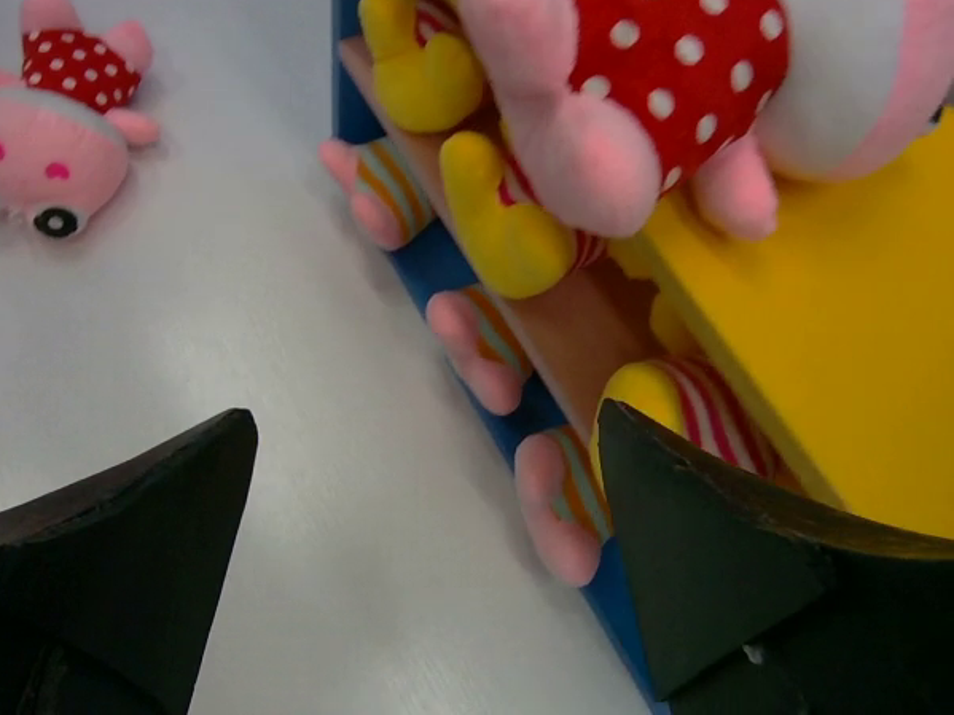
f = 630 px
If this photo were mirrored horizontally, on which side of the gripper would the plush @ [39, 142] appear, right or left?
right
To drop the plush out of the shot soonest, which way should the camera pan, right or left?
right
